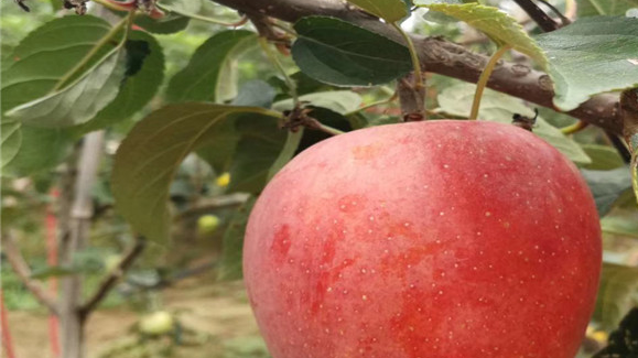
Of the twig located at 112,278 and the ripe red apple located at 425,269, the lower depth value goes to the ripe red apple.
Of the apple stem located at 485,80 and point 45,63, the lower depth value goes to the apple stem located at 485,80.
Of point 527,332 and point 34,87, the lower depth value goes to point 527,332.
Point 333,65 has a depth from the camera of 34.6 centimeters.
The distance from the ripe red apple located at 425,269 to the twig located at 112,278 is 39.1 centimeters.
The apple stem located at 485,80 and point 333,65 sit about 4.5 centimeters from each other.
